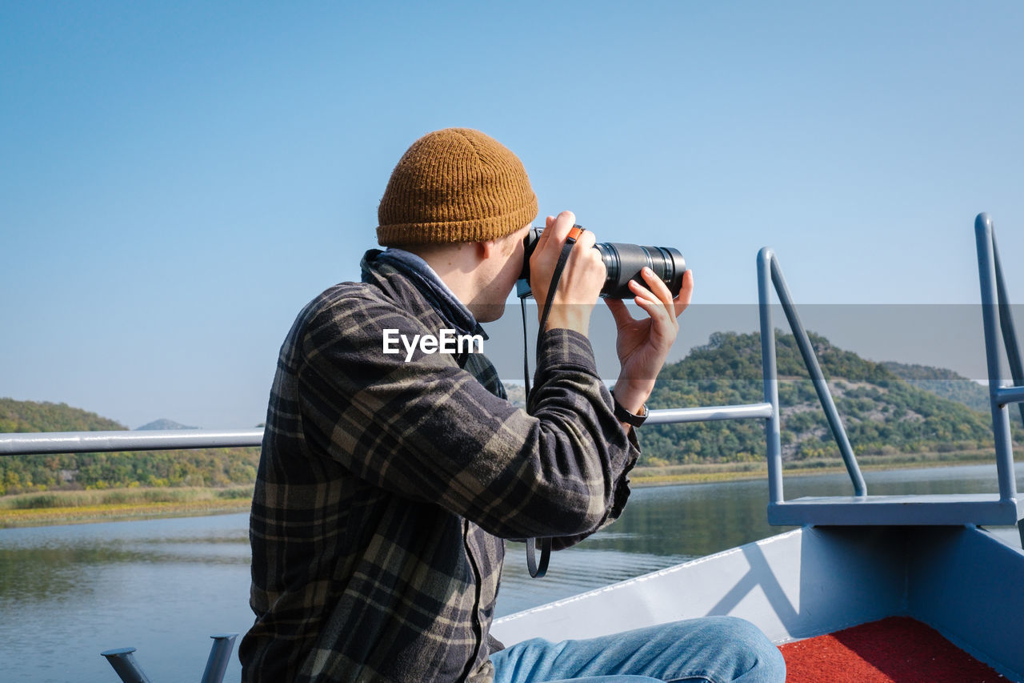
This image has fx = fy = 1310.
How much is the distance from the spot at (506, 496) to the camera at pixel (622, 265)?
~47cm

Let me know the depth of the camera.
182cm.

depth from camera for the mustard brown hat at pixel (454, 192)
The camera is 166cm from the mustard brown hat at pixel (454, 192).

